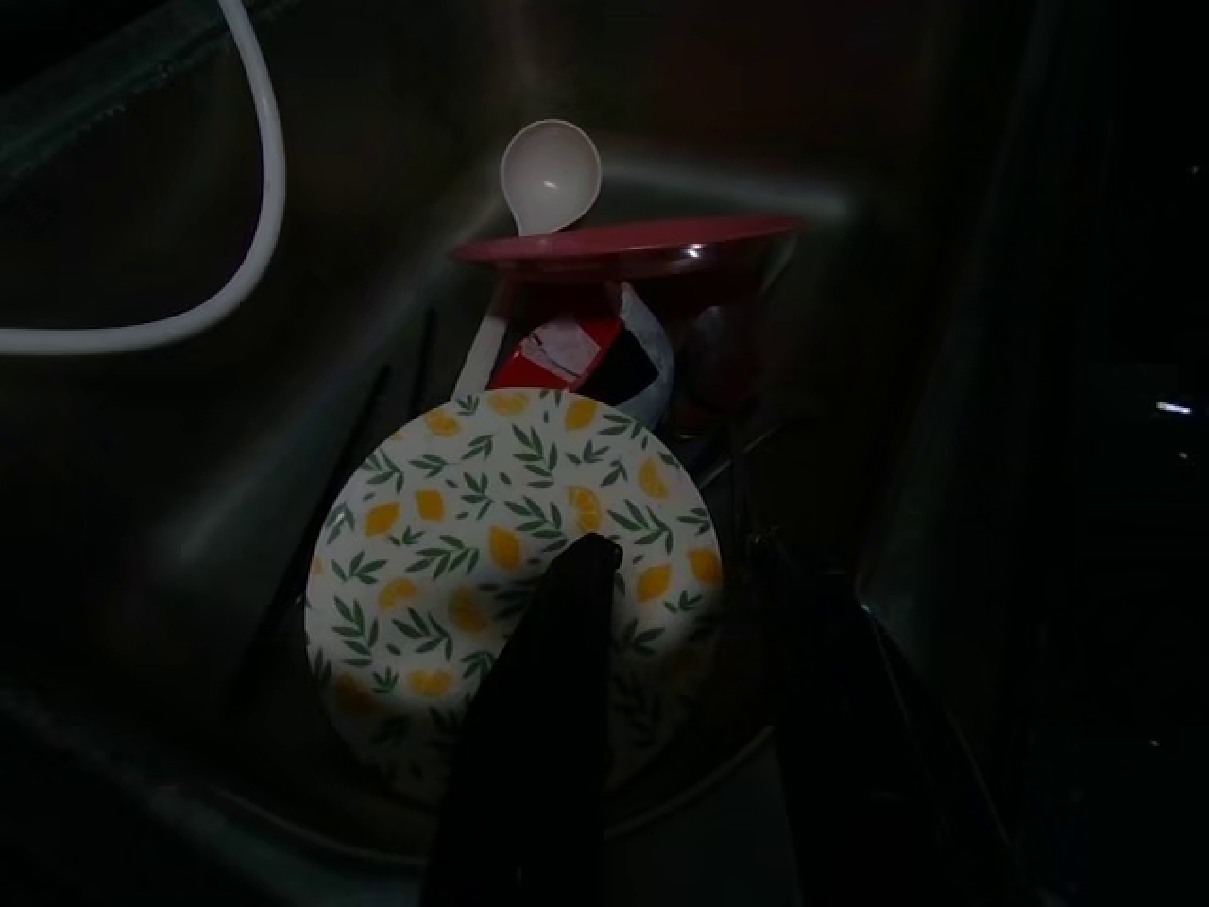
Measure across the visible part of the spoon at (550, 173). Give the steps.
Real size ≈ 7.2 cm
Opposite edges: (503, 192), (598, 156)
Apparent size = √((598 − 503)² + (192 − 156)²) = 102 px
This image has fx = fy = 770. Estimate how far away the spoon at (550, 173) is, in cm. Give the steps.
Distance from the camera = focal length × real size / apparent size = 770 × 7.2 / 102 = 54.4 cm
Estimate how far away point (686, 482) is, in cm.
33.9
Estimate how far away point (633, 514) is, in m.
0.343
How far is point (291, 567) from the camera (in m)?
0.390
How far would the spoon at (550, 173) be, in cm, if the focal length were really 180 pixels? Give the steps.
Distance from the camera = focal length × real size / apparent size = 180 × 7.2 / 102 = 12.7 cm
